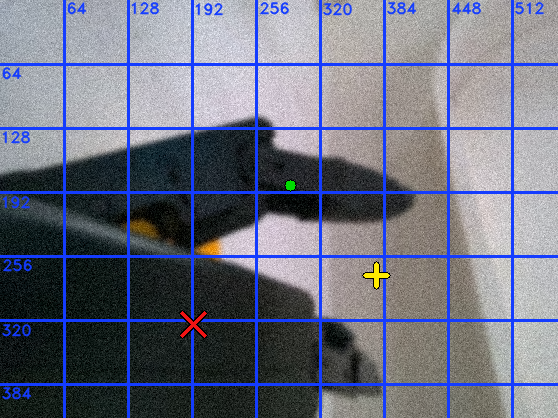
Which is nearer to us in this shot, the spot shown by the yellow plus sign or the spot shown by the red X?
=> Should be the spot shown by the red X.
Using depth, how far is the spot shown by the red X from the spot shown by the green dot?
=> Best guess: 4.6cm.
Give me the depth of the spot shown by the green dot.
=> It's 9.5cm away.
